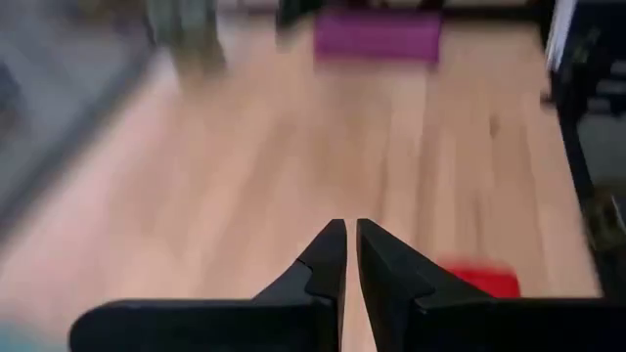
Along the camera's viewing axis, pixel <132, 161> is 48 cm out.
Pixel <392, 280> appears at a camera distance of 7 cm.
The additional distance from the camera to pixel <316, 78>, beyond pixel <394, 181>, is 14 cm.
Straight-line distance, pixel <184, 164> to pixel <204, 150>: 4 cm.
